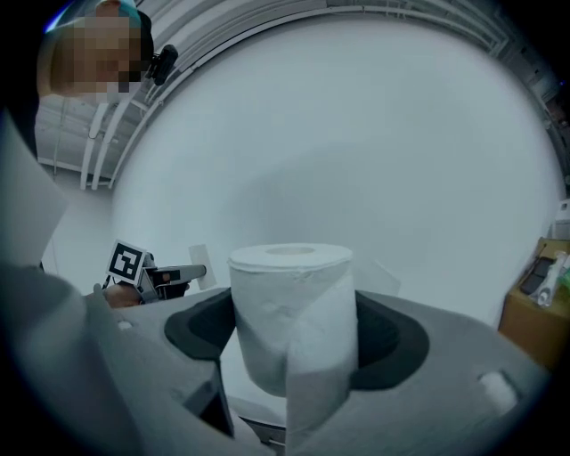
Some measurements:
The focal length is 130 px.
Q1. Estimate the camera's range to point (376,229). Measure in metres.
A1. 0.284 metres

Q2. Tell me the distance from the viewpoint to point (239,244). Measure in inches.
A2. 15.0 inches

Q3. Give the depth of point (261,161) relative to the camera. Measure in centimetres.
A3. 37.2 centimetres

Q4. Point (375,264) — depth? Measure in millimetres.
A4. 282 millimetres

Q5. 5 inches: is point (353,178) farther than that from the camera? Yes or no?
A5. Yes

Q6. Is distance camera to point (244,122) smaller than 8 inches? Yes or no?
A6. No

